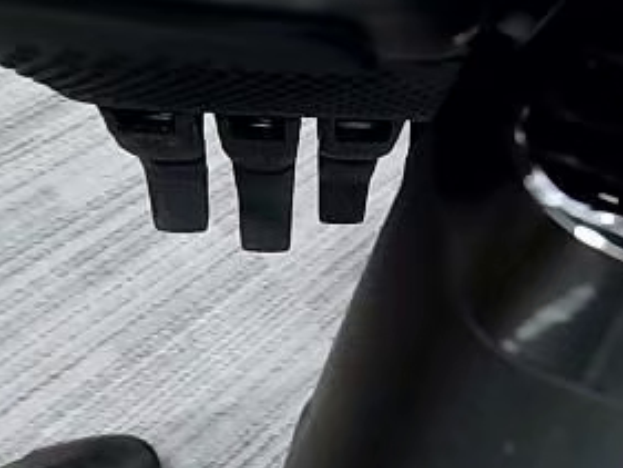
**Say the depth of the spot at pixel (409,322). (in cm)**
7

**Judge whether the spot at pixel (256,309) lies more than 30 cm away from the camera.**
yes

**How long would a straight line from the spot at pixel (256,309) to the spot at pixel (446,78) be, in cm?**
62

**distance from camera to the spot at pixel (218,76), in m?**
0.08

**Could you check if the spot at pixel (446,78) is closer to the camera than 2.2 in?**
no

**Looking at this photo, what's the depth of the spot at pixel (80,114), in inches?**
27

